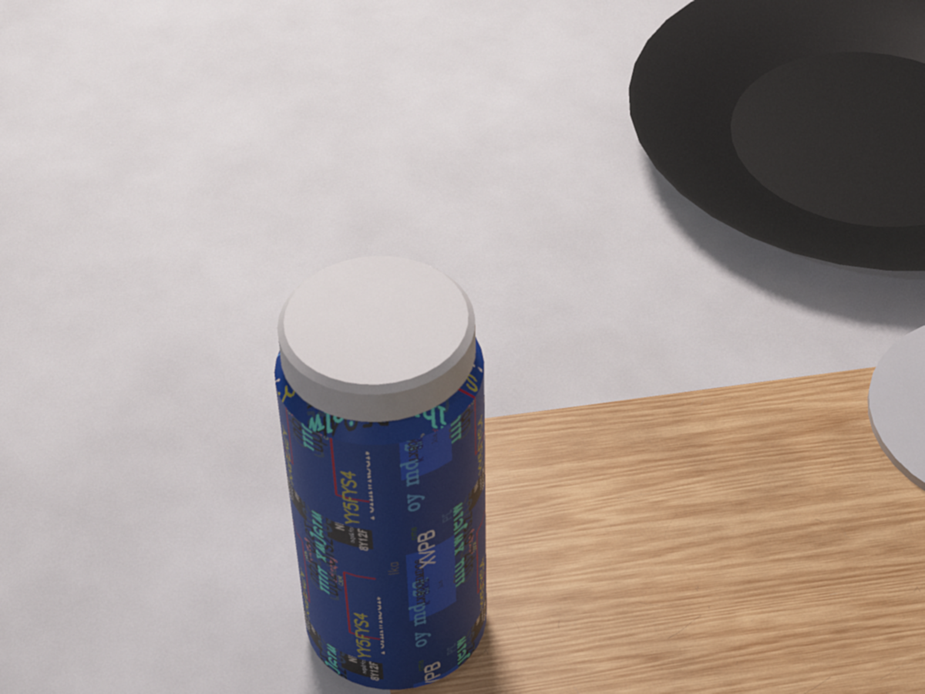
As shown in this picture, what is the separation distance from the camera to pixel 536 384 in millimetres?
705

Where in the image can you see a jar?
(385, 468)

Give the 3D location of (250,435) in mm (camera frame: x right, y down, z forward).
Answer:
(-80, 33, 688)

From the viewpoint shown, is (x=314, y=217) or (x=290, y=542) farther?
(x=314, y=217)

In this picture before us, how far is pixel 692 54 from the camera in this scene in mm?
830

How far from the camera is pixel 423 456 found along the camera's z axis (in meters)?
0.521

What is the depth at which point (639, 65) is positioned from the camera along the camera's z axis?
32.03 inches

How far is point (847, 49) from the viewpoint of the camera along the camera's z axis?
0.847 metres

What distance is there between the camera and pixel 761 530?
25.63 inches

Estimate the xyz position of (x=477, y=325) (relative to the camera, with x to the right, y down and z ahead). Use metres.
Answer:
(0.006, -0.008, 0.728)

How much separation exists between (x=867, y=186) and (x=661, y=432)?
169 millimetres

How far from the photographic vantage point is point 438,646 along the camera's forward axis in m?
0.588

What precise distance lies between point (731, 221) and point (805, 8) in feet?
0.551

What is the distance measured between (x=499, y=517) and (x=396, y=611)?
9.7 centimetres

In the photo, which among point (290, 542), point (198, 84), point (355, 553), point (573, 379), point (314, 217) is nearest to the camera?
point (355, 553)

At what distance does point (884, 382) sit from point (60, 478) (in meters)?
0.312

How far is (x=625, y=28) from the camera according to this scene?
2.854 feet

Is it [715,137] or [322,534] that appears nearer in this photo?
[322,534]
